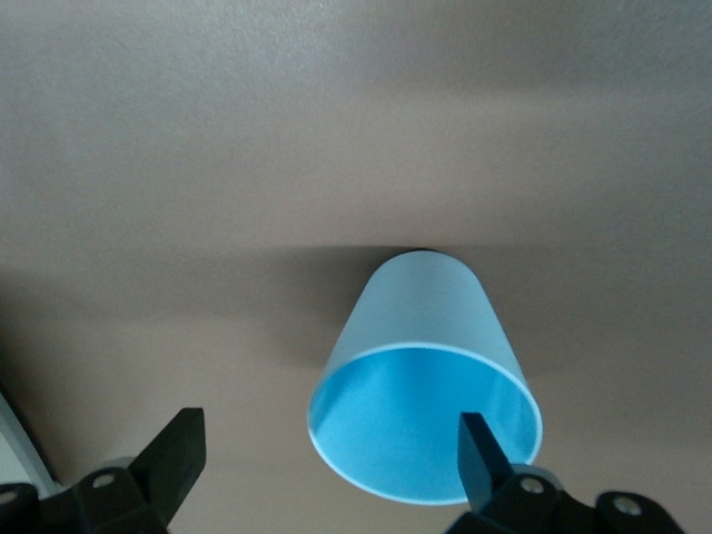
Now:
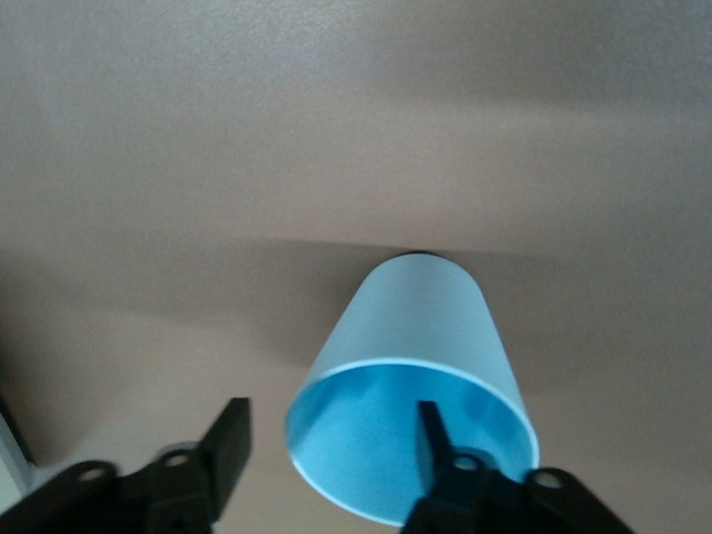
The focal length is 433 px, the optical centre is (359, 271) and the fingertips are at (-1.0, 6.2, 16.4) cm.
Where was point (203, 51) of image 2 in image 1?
[207, 78]
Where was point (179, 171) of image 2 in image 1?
[190, 190]
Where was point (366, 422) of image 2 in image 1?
[384, 405]
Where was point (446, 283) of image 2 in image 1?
[447, 275]
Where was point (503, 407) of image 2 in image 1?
[510, 385]
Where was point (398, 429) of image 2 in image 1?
[413, 413]
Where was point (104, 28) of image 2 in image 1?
[114, 63]
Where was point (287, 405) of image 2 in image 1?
[308, 398]
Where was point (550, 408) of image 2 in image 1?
[551, 389]
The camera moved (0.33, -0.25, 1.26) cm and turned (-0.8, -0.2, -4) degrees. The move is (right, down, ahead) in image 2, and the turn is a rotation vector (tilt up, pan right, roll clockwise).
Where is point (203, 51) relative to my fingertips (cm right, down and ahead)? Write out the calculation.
Same point in image 1: (207, 78)
Lens distortion: small
With the camera's turn undone = (207, 78) rotated by (0.8, 0.2, 4) degrees = (222, 61)
Disparity in x = 222 - 203 = 19 px
Pixels from centre = 222 - 359 = -137 px
Depth = (focal length * move right - pixels from centre * move ahead) / disparity = (433 * 0.33 - (-137) * 1.26) / 19 = (142.89 - (-172.62)) / 19 = 315.51 / 19 = 16.6 cm
Right of the camera = (x - centre x) * depth / focal length = (203 - 359) * 16.6 / 433 = -6.0 cm
Down from the camera = (y - centre y) * depth / focal length = (51 - 271) * 16.6 / 433 = -8.4 cm
Offset = (right, down, depth) - fingertips = (-6.0, -8.4, 16.6) - (-1.0, 6.2, 16.4) = (-5.0, -14.6, 0.2) cm
Would the fingertips close on that exact spot? no
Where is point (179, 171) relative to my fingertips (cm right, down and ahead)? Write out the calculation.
Same point in image 1: (190, 190)
Lens distortion: small
With the camera's turn undone = (190, 190) rotated by (0.8, 0.2, 4) degrees = (198, 172)
Disparity in x = 198 - 179 = 19 px
Pixels from centre = 198 - 359 = -161 px
Depth = (focal length * move right - pixels from centre * move ahead) / disparity = (433 * 0.33 - (-161) * 1.26) / 19 = (142.89 - (-202.86)) / 19 = 345.75 / 19 = 18.2 cm
Right of the camera = (x - centre x) * depth / focal length = (179 - 359) * 18.2 / 433 = -7.6 cm
Down from the camera = (y - centre y) * depth / focal length = (171 - 271) * 18.2 / 433 = -4.2 cm
Offset = (right, down, depth) - fingertips = (-7.6, -4.2, 18.2) - (-1.0, 6.2, 16.4) = (-6.6, -10.4, 1.8) cm
Would the fingertips close on that exact spot? no
